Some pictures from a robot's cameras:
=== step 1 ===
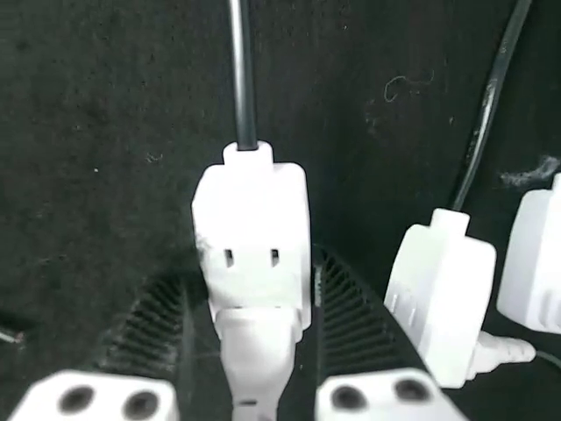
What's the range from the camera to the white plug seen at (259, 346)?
approximately 4 inches
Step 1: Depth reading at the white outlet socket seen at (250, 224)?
approximately 4 inches
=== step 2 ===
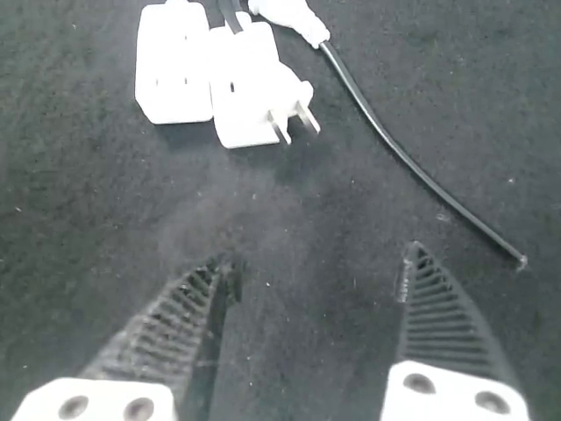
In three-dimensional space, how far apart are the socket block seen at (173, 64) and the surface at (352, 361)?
approximately 6 inches
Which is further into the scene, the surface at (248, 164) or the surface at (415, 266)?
the surface at (248, 164)
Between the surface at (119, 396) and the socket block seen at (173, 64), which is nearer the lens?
the surface at (119, 396)
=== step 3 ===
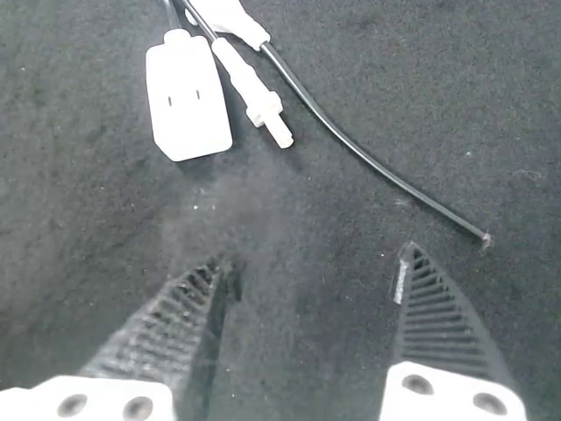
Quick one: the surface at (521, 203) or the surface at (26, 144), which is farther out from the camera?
the surface at (26, 144)
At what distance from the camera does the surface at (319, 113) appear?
approximately 7 inches
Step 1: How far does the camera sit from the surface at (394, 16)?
approximately 6 inches
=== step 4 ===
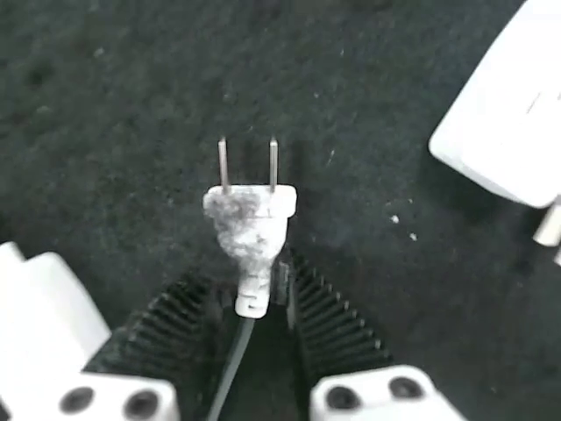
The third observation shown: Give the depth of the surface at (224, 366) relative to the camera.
approximately 6 inches
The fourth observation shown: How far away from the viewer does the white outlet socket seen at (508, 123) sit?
approximately 4 inches
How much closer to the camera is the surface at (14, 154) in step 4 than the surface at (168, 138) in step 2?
3 inches
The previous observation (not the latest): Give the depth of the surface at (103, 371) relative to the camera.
approximately 3 inches
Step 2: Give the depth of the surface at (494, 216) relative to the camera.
approximately 7 inches
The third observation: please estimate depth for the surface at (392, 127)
approximately 7 inches
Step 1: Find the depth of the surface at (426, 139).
approximately 6 inches
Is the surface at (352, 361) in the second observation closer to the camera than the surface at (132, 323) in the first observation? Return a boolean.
false
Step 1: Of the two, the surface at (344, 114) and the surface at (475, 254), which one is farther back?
the surface at (344, 114)
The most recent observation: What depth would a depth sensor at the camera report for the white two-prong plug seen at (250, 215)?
approximately 4 inches
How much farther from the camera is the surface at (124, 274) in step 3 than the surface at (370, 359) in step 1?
4 inches
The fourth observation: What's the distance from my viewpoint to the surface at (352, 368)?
approximately 3 inches
